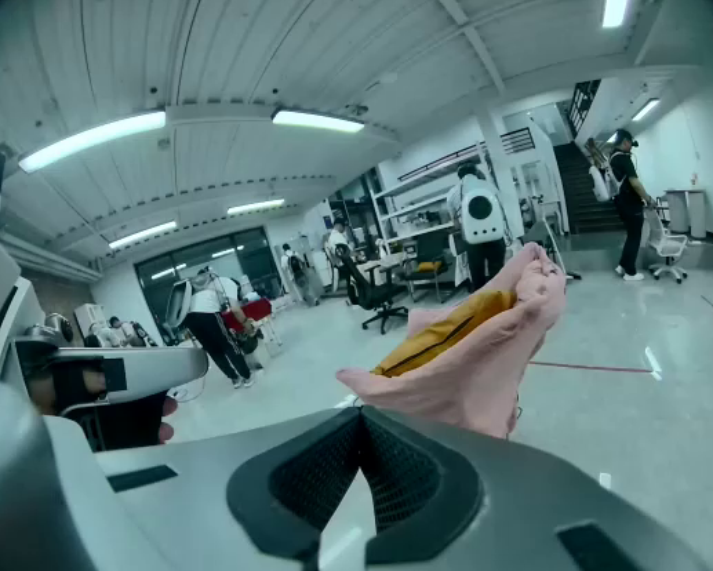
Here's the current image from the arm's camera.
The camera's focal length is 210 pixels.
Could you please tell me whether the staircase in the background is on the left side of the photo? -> No, the staircase is on the right side.
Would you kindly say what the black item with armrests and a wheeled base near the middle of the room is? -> An office chair
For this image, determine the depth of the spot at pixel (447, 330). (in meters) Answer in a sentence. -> The spot at pixel (447, 330) is at a depth of 0.50 meters.
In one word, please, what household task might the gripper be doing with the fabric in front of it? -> Laundry
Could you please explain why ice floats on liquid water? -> Ice floats because it is less dense than liquid water.
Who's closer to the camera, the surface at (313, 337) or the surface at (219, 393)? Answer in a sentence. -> Of the surface at (313, 337) and the surface at (219, 393), the camera is closer to the surface at (219, 393).
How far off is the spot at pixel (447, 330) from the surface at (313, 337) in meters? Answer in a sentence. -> Going straight from the surface at (313, 337) to the spot at pixel (447, 330) covers 2.64 meters.
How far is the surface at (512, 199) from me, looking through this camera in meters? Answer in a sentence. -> The z-distance from the camera to the surface at (512, 199) is 2.56 meters.
